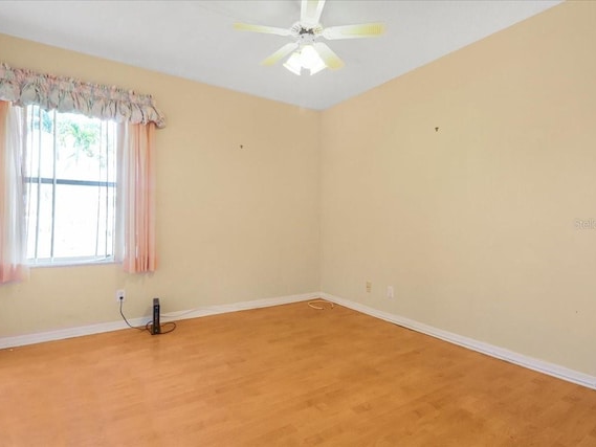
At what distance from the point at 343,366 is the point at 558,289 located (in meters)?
1.68

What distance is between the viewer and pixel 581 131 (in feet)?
7.31

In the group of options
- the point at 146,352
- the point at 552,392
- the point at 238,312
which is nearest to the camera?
the point at 552,392

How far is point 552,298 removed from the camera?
2.36 metres

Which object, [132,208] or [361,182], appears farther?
[361,182]

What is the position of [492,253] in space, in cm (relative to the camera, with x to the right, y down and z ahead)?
(166, 26, 269)

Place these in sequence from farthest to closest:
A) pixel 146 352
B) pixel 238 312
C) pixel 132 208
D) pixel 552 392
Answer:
1. pixel 238 312
2. pixel 132 208
3. pixel 146 352
4. pixel 552 392

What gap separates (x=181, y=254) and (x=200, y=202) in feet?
2.08

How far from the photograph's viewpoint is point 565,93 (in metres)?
2.30

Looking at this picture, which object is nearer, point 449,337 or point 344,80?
point 449,337

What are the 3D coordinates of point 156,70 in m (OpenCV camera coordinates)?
(-1.52, -1.64, 3.30)

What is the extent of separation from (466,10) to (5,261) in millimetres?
4179

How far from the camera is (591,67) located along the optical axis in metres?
2.18

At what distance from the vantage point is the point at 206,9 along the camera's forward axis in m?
2.34

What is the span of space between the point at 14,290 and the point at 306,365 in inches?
103

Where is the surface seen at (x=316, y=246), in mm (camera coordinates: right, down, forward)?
(272, 336, 4566)

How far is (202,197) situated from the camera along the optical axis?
3620 mm

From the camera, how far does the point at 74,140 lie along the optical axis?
2909 millimetres

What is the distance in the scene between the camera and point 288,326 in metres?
3.32

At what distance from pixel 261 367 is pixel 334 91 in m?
3.20

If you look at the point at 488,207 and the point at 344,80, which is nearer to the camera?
the point at 488,207

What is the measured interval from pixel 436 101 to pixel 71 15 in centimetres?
324

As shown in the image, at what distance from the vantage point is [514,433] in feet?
5.54
